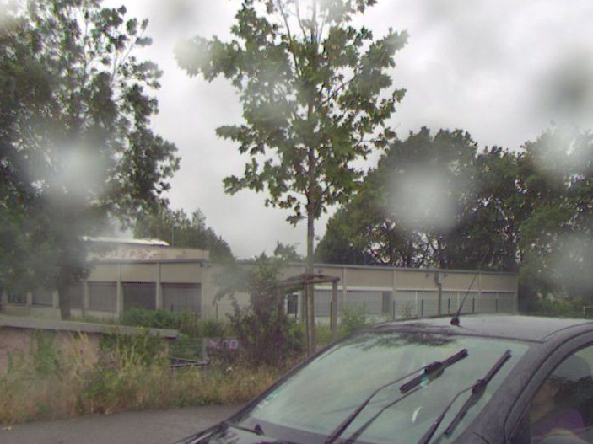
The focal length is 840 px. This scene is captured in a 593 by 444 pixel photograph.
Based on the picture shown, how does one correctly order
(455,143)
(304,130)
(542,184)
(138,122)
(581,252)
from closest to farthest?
(304,130) < (138,122) < (581,252) < (542,184) < (455,143)

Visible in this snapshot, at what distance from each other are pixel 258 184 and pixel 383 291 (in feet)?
147

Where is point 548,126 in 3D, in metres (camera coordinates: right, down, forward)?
(20.78, -7.50, 70.23)

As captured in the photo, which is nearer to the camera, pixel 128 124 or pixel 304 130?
pixel 304 130

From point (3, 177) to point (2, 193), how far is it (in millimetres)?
853

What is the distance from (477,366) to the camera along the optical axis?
4.44m

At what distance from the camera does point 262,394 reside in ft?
12.7

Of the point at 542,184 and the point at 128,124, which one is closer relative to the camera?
the point at 128,124

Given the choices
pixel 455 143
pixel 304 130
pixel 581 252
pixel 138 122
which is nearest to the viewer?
pixel 304 130

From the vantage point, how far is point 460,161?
243 feet

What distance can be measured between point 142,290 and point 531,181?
3176 centimetres

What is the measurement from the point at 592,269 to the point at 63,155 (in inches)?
1583

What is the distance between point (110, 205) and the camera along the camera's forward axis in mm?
41335

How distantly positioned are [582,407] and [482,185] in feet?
224

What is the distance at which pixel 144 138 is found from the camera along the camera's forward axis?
1491 inches

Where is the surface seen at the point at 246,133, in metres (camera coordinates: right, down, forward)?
(-0.78, -1.30, 13.07)

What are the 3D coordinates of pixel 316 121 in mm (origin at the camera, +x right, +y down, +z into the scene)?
(307, -1455, 12978)

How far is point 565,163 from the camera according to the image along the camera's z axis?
65199mm

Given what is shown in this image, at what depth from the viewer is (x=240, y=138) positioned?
13.1 m

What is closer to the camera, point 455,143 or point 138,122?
point 138,122

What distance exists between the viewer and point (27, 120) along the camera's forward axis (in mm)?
33288

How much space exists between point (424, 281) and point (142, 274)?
1989 centimetres

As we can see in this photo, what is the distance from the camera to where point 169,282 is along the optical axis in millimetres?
49705
